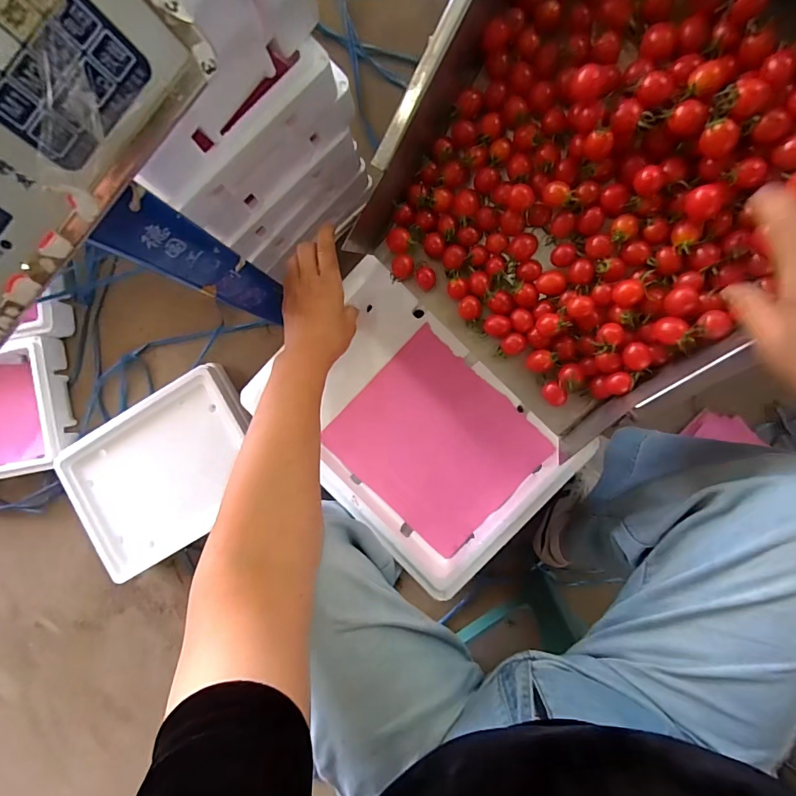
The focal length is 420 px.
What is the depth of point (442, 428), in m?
0.489
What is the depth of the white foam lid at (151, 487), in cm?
79.1
